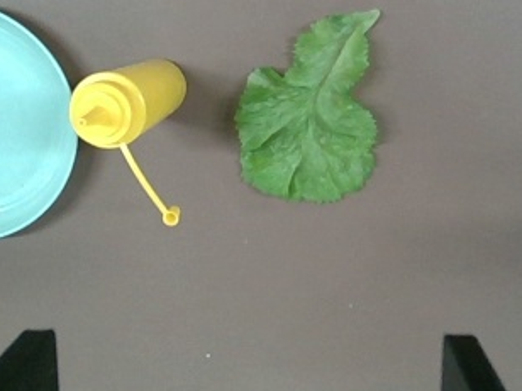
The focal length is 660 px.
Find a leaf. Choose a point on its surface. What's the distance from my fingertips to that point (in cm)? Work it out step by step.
Where the fingertips would meet: pixel (255, 349), depth ≈ 16.4 cm
Leaf: pixel (309, 117), depth ≈ 53.2 cm
Forward = object depth - fingertip depth = 53.2 - 16.4 = 36.8 cm
Right of the fingertips ≈ 1.9 cm
Down from the fingertips ≈ -5.4 cm
Total distance = √(forward² + right² + down²) = √(36.8² + 1.9² + (-5.4)²) = 37.2 cm
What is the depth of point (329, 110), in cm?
52.6
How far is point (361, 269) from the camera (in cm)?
56.2
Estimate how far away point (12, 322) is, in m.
0.579
